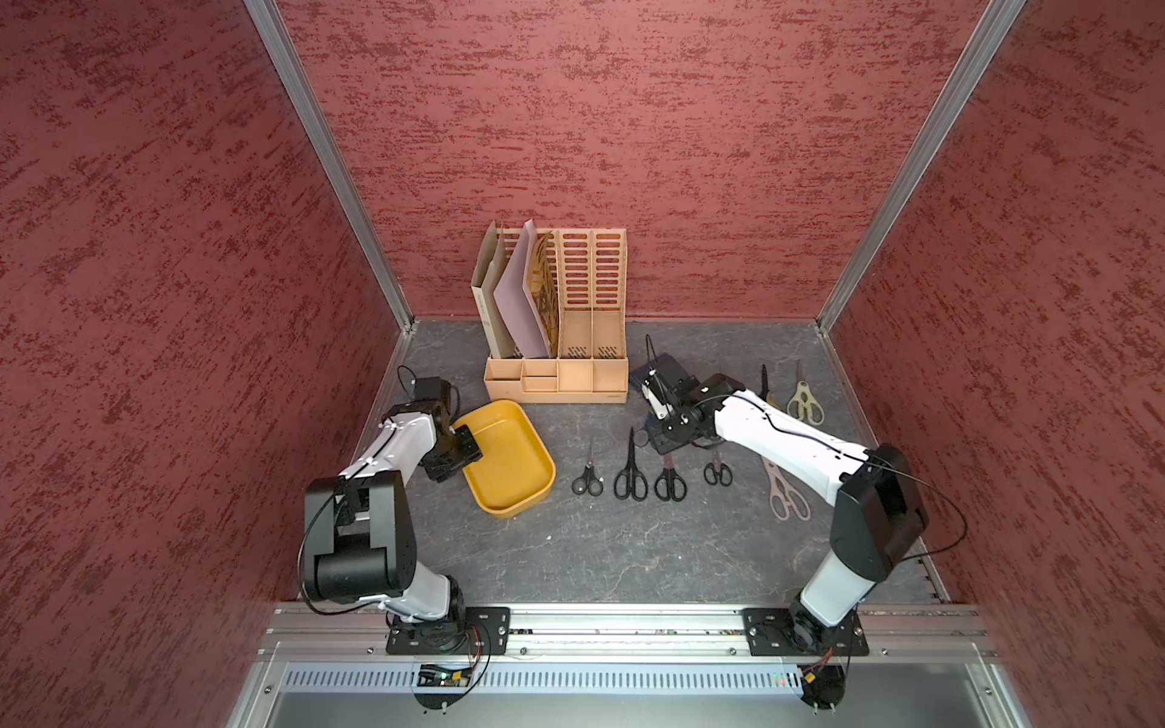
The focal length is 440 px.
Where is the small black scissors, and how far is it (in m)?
(587, 483), 0.929 m
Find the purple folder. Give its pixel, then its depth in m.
(511, 295), 0.957 m
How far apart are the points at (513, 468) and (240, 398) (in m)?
0.488
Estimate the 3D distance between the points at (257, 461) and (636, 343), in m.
0.842
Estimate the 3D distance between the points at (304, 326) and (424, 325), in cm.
39.2
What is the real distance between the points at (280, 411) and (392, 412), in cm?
29.0
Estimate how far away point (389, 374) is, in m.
1.177
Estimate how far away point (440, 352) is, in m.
1.161
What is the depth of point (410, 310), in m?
1.251
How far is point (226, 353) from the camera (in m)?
0.666
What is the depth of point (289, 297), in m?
0.805
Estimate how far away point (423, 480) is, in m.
0.932
